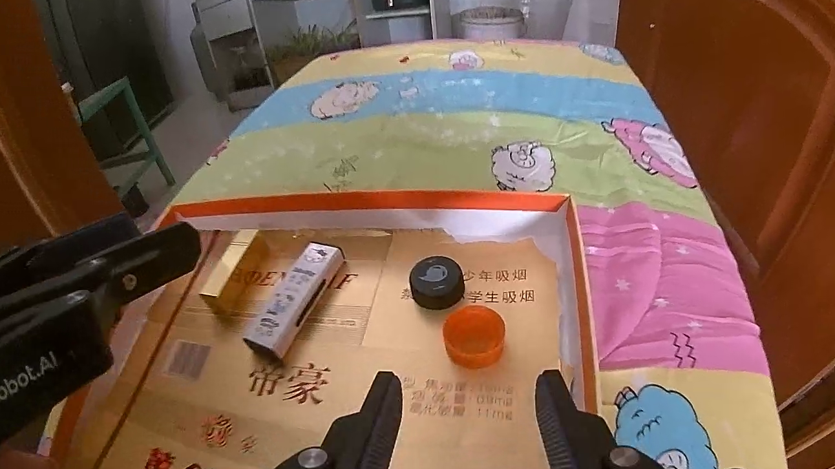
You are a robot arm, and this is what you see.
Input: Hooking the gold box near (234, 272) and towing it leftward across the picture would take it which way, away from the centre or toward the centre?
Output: Away from the centre.
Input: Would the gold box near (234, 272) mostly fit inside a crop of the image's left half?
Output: Yes.
